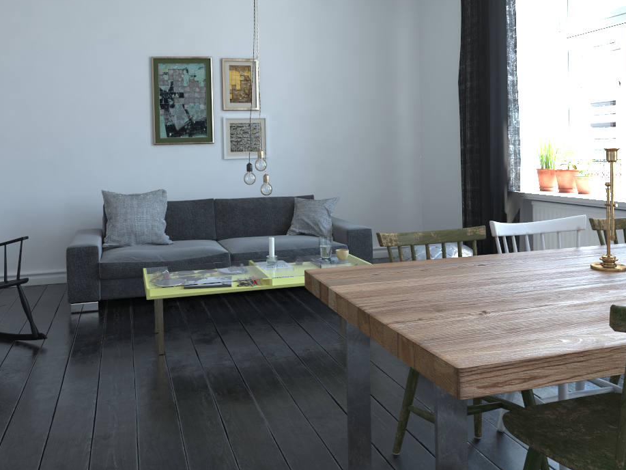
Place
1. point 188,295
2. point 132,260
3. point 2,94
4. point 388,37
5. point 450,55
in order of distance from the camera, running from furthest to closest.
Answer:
point 388,37 > point 450,55 > point 2,94 > point 132,260 > point 188,295

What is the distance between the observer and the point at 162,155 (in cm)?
553

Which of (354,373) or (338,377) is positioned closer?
(354,373)

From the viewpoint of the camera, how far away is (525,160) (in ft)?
16.1

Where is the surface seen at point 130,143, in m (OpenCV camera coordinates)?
(-1.67, -0.84, 5.43)

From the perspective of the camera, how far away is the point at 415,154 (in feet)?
20.7

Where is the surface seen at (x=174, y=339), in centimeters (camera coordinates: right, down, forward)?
(-84, 63, 374)

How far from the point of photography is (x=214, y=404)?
2.80m

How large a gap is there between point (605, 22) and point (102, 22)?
13.8ft

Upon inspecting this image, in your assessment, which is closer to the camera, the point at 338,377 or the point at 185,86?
the point at 338,377

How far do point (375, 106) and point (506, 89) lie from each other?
1728mm

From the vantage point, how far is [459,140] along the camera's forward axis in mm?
5578

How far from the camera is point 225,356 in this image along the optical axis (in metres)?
3.43

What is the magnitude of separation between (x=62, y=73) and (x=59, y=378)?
10.2 feet

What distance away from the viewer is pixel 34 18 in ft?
16.5

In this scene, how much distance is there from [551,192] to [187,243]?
2.90 metres

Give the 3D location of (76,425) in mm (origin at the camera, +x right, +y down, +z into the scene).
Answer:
(-992, 795, 2622)

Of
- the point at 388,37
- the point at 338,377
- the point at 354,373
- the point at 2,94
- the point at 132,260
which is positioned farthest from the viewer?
the point at 388,37

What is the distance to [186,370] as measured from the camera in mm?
3226

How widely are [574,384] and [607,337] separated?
1.80m

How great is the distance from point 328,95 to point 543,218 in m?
2.43

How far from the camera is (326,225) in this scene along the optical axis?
5287 mm

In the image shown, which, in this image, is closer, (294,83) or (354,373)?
(354,373)
